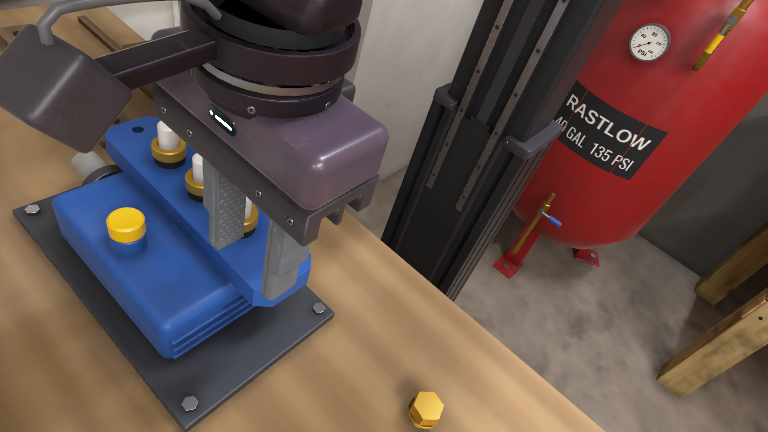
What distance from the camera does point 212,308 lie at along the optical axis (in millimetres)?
346

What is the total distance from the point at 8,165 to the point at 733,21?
1.26m

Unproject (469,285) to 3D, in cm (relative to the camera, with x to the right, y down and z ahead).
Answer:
(30.1, 24.4, 168.1)

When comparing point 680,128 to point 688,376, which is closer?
point 680,128

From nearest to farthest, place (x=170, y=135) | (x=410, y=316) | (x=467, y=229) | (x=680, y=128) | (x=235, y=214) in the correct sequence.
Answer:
(x=235, y=214) < (x=170, y=135) < (x=410, y=316) < (x=467, y=229) < (x=680, y=128)

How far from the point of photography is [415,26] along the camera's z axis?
1.43 metres

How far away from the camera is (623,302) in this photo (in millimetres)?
1822

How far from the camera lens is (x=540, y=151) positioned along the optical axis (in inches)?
26.85

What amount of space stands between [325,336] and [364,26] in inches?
41.18

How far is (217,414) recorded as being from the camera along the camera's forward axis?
0.34 meters

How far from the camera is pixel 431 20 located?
1.48 meters

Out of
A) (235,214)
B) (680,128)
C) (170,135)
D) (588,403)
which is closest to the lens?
(235,214)

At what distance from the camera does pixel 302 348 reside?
0.39 meters

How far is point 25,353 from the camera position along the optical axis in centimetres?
33.7

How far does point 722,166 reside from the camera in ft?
6.01

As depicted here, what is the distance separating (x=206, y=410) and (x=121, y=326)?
94 mm

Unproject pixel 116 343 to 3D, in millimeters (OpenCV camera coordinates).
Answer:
(-196, 94, 351)

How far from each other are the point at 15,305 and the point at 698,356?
170.5 centimetres

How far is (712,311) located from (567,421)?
6.277 ft

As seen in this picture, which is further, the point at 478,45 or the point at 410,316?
the point at 478,45

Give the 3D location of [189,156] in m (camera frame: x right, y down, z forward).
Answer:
(-0.165, -0.051, 0.406)

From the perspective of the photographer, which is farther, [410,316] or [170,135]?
[410,316]

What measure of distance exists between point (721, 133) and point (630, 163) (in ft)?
0.78
